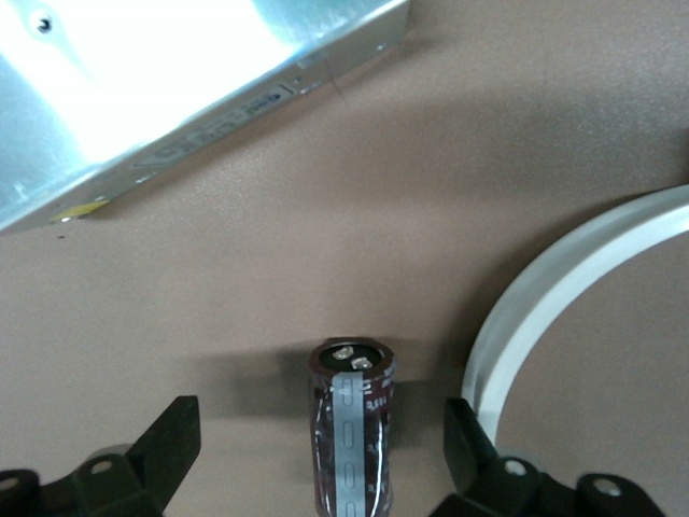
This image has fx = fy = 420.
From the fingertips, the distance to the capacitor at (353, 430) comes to 1.4 inches.
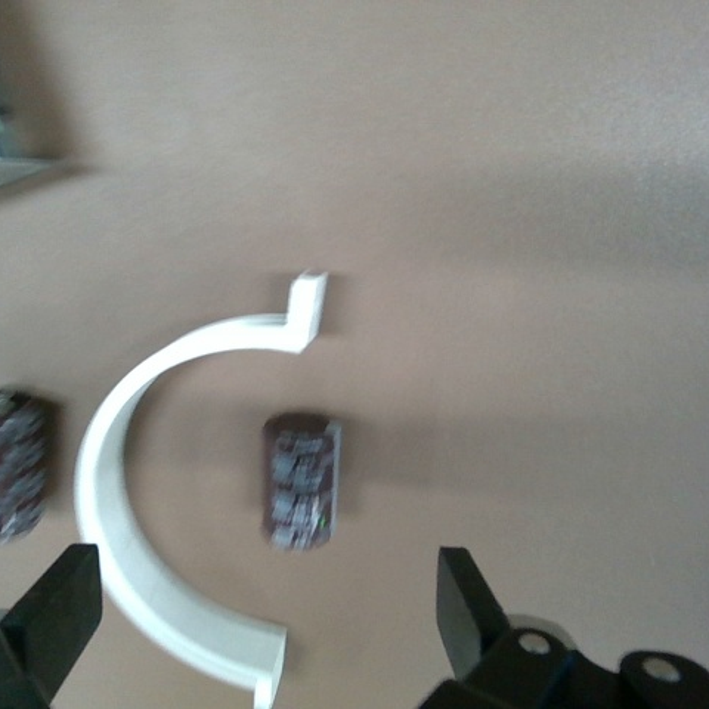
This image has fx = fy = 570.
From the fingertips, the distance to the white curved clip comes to 4.5 inches.
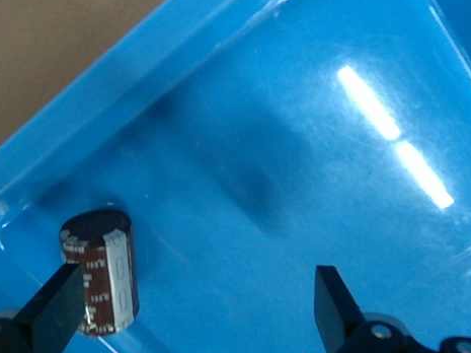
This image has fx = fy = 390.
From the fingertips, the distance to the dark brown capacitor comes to 1.6 inches.
